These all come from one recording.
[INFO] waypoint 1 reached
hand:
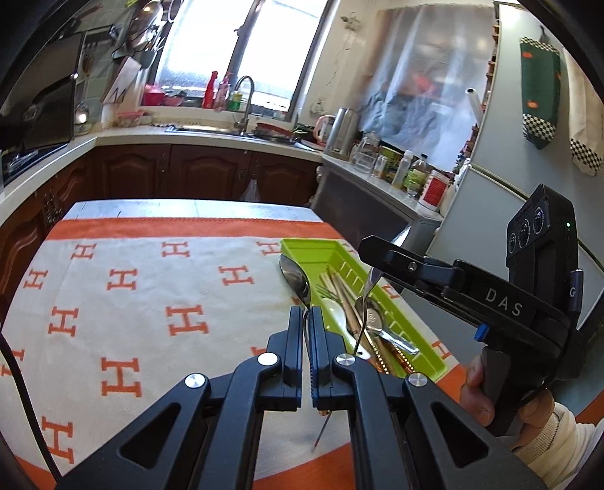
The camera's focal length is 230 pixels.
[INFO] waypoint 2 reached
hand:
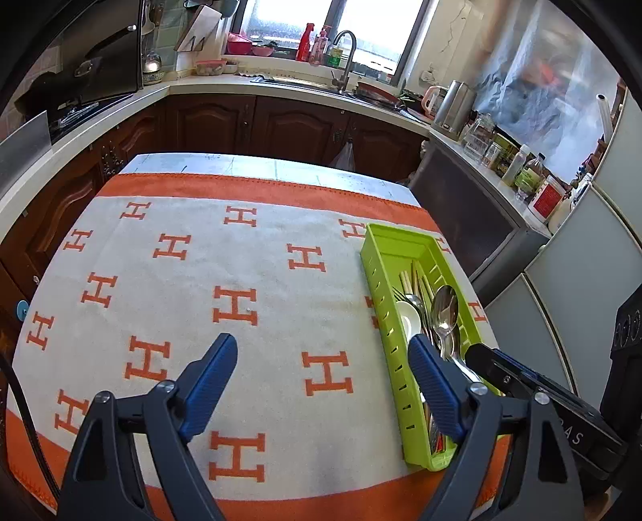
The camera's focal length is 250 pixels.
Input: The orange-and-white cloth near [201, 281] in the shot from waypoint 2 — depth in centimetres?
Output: 25.5 centimeters.
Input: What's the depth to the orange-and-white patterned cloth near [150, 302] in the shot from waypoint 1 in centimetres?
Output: 24.7 centimeters.
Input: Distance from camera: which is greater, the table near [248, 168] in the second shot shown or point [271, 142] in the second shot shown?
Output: Point [271, 142] in the second shot shown.
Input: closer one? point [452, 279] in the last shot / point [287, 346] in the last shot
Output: Point [287, 346] in the last shot.
